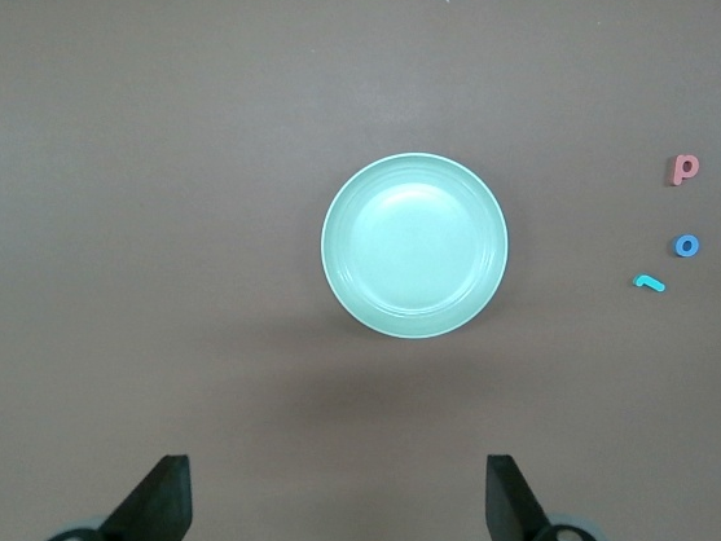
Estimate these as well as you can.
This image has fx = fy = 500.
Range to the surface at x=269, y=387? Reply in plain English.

The surface at x=269, y=387 is at a depth of 582 millimeters.

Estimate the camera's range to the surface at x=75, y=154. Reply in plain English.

The image puts the surface at x=75, y=154 at a depth of 554 millimeters.

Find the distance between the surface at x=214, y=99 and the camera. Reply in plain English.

The camera depth at the surface at x=214, y=99 is 541 millimeters.

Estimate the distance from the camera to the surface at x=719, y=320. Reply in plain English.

The surface at x=719, y=320 has a depth from the camera of 556 millimeters.

